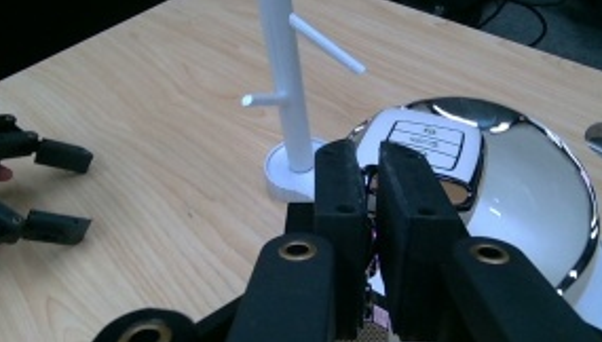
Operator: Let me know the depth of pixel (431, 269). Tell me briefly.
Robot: Pixel (431, 269) sits 7.7 cm from the camera.
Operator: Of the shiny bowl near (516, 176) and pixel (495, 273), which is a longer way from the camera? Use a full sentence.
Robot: Between the shiny bowl near (516, 176) and pixel (495, 273), the more distant from the lens is the shiny bowl near (516, 176).
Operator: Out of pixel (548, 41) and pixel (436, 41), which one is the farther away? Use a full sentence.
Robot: Of pixel (548, 41) and pixel (436, 41), the more distant from the viewpoint is pixel (548, 41).
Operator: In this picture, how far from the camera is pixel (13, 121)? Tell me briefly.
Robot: Pixel (13, 121) appears at a camera distance of 37.7 cm.
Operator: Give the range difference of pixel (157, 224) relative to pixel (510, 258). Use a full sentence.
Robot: Pixel (157, 224) is more remote from the camera than pixel (510, 258) by 28.8 cm.
